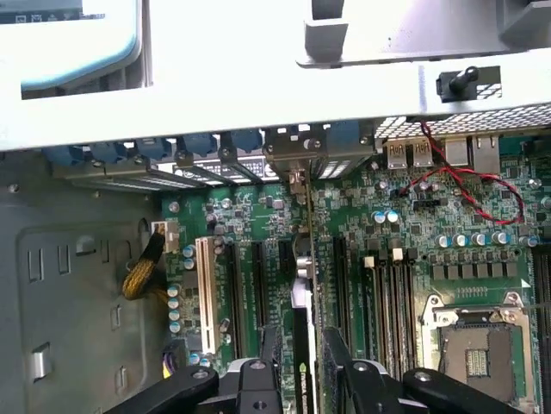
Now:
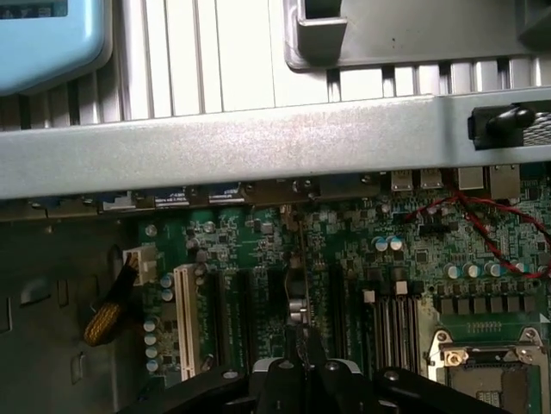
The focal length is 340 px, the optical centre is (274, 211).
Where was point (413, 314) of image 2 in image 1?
[408, 279]
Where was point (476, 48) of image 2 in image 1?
[462, 45]
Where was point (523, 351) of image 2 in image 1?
[507, 312]
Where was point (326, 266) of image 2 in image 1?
[331, 238]
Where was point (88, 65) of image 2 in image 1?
[121, 61]
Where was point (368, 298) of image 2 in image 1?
[368, 263]
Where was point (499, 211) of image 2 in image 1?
[484, 187]
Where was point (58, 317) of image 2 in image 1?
[101, 271]
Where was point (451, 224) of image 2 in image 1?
[441, 200]
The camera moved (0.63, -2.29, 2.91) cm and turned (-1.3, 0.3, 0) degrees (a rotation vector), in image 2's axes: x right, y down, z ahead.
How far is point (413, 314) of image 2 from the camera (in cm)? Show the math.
In image 1: (408, 279)
Lens distortion: small
Corrected for the turn = (408, 279) rotated by (1.3, -0.3, 0) degrees = (405, 271)
Shift in y = 271 − 314 = -43 px
Pixels from centre = 271 − 211 = 60 px
Depth = (focal length × move down − pixels from centre × move ahead) ÷ shift = (340 × (-2.29) − 60 × 2.91) ÷ (-43) = (-778.6 − 174.6) ÷ (-43) = -953.2 ÷ (-43) = 22.2 cm
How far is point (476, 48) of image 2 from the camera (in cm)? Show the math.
In image 1: (462, 45)
Lens distortion: small
Corrected for the turn = (462, 45) rotated by (1.3, -0.3, 0) degrees = (462, 36)
Shift in x = 462 − 476 = -14 px
Pixels from centre = 462 − 274 = 188 px
Depth = (focal length × move right − pixels from centre × move ahead) ÷ shift = (340 × 0.63 − 188 × 2.91) ÷ (-14) = (214.2 − 547.08) ÷ (-14) = -332.88 ÷ (-14) = 23.8 cm
